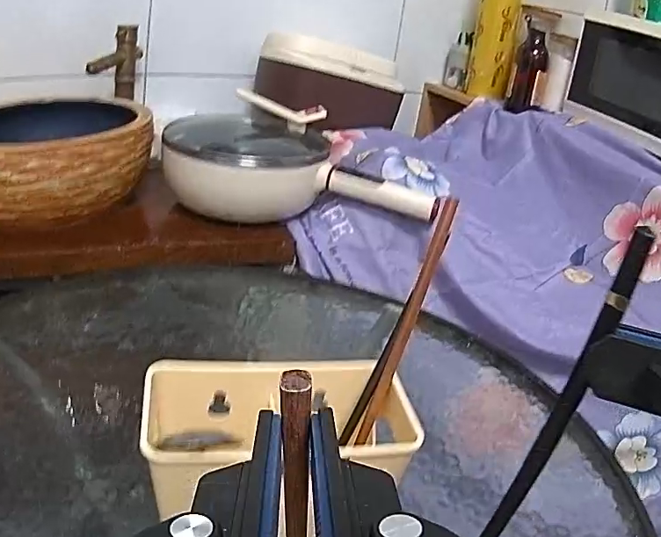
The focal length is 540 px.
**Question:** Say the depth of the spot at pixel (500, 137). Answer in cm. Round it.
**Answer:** around 107 cm

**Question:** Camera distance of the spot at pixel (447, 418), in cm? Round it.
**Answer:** around 52 cm

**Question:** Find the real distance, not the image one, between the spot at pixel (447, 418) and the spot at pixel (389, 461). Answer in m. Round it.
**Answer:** around 0.28 m

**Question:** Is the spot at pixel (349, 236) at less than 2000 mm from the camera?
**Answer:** yes

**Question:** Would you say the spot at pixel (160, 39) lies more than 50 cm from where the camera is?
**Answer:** yes

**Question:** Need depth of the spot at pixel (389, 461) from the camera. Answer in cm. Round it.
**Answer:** around 27 cm

